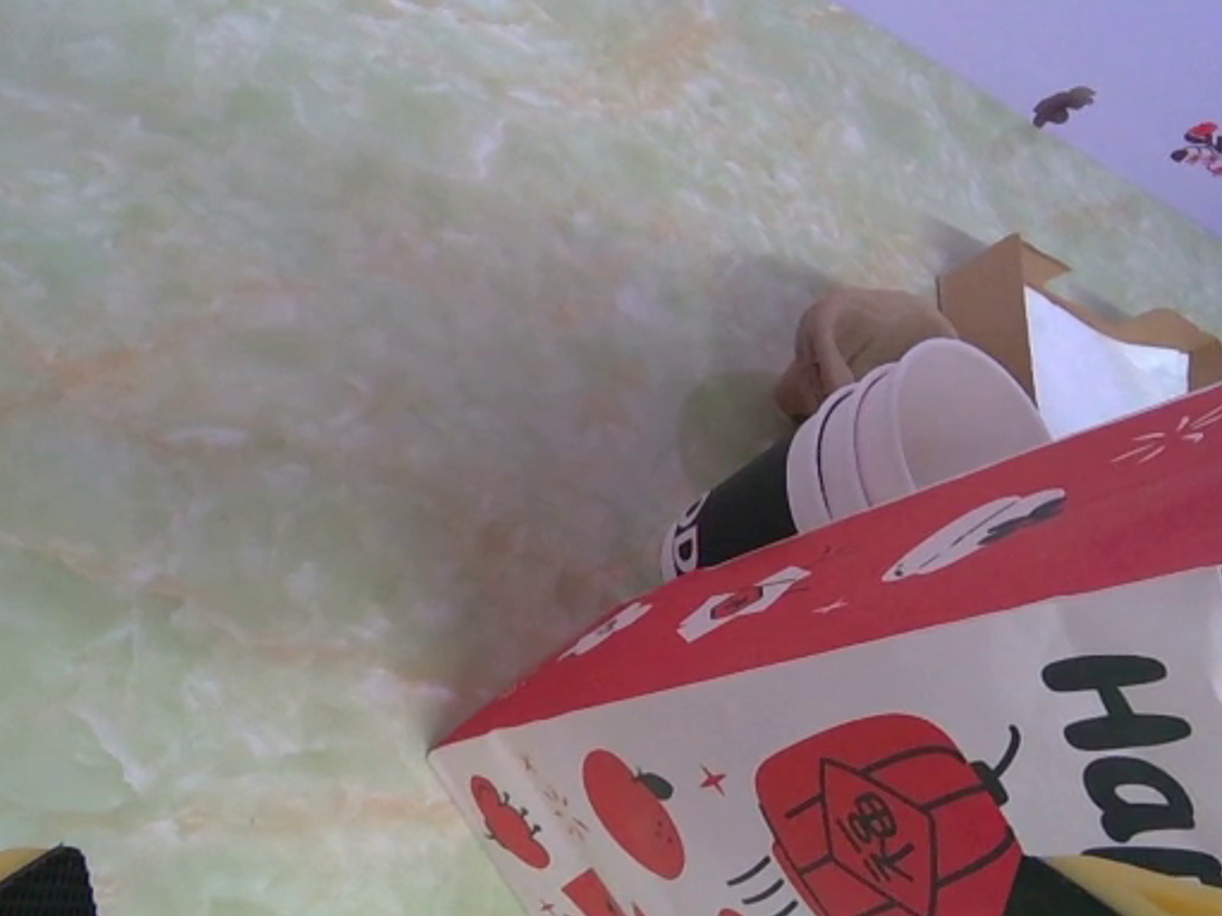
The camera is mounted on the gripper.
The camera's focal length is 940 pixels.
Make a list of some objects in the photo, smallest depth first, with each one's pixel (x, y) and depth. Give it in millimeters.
paper cup: [838, 460]; 315 mm
paper cup: [809, 510]; 324 mm
paper cup: [945, 410]; 331 mm
paper cup: [749, 510]; 357 mm

